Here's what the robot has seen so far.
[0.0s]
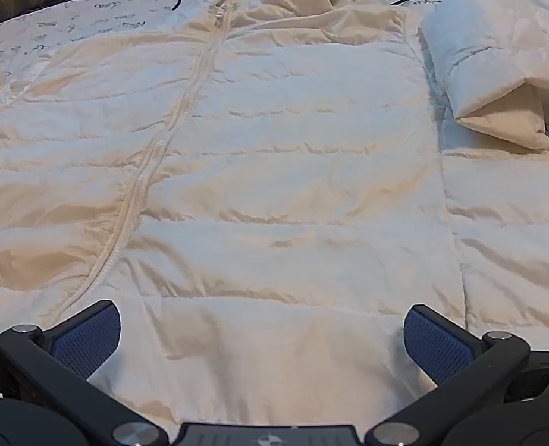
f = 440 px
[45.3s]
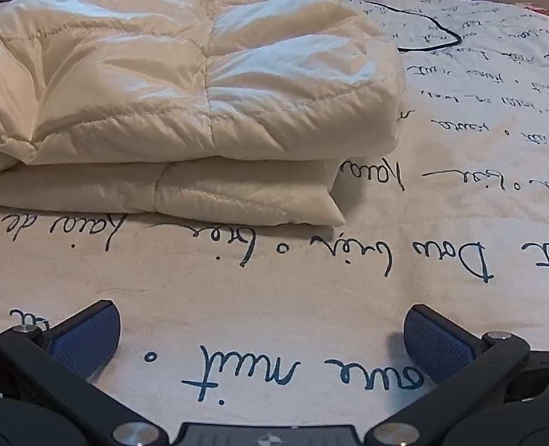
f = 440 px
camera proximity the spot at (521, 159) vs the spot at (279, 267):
spot at (279, 267)
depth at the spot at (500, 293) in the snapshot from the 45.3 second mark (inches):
7
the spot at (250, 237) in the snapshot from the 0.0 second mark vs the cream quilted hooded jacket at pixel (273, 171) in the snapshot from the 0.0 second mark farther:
cream quilted hooded jacket at pixel (273, 171) in the snapshot from the 0.0 second mark
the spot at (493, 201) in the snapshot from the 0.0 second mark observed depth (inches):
8
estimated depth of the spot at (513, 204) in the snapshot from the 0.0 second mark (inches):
8
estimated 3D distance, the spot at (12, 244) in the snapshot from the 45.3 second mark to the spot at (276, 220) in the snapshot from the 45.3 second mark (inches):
5
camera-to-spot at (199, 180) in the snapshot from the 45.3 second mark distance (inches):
7
